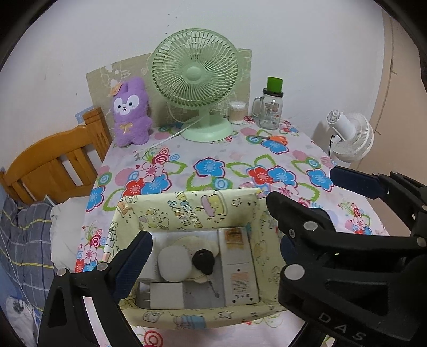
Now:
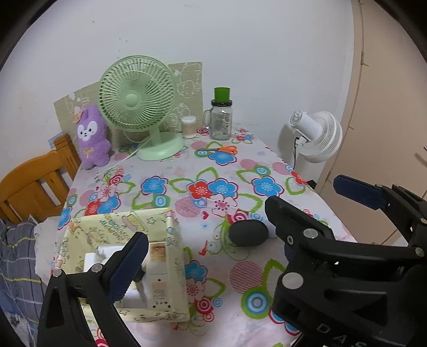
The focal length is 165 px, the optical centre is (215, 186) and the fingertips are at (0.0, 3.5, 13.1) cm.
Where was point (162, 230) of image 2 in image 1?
[243, 214]
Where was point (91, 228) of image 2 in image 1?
[150, 211]
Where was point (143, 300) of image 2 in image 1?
[216, 294]
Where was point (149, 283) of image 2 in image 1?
[227, 275]
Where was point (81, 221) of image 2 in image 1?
[137, 202]
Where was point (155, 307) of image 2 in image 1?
[235, 302]
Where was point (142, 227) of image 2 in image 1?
[222, 209]
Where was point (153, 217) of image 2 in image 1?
[240, 198]
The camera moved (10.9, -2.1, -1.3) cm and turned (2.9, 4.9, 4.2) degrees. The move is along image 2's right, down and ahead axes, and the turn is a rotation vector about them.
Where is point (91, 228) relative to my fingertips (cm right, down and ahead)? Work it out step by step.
Match in image 1: (150, 211)
Lens distortion: too large to triangulate
Estimated depth ~ 21.9 cm
Right of the camera ~ -21.4 cm
Down from the camera ~ 7.3 cm
From the fingertips = (right, down, depth) - fingertips = (-21.4, 7.3, 21.9) - (0.0, 3.5, 13.1) = (-21.4, 3.8, 8.8) cm
Would closing now pinch that exact spot? no
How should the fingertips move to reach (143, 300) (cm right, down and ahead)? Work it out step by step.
Match in image 1: (216, 294)
Lens distortion: too large to triangulate
Estimated depth ~ 19.9 cm
Right of the camera ~ -11.4 cm
Down from the camera ~ 18.2 cm
From the fingertips = (right, down, depth) - fingertips = (-11.4, 18.2, 19.9) - (0.0, 3.5, 13.1) = (-11.4, 14.7, 6.8) cm
Would closing now pinch that exact spot? no
